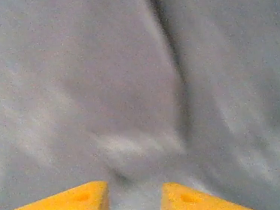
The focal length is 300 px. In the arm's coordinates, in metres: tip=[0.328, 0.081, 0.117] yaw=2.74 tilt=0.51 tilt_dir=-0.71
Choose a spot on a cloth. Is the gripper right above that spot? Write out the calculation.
Cloth: pixel (80, 60)
Where the gripper would land: (217, 95)
Gap right in the picture ≈ -0.106 m
Gap up in the picture ≈ 0.010 m
Picture right, in the arm's axes = (cos(yaw), sin(yaw)) = (cos(2.74), sin(2.74)) = (-0.920, 0.391)
Picture up, in the arm's axes = (-sin(yaw), cos(yaw)) = (-0.391, -0.920)
Move = gap right × picture right + gap up × picture up = -0.106 × (-0.920, 0.391) + 0.010 × (-0.391, -0.920) = (0.094, -0.051) m
Target = tip + move = (0.328, 0.081) + (0.094, -0.051) = (0.422, 0.030) m
Distance to move = √(0.094² + (-0.051)²) = 0.107 m
Lined up (within 0.02 m)? 0.107 ≥ 0.02, so no
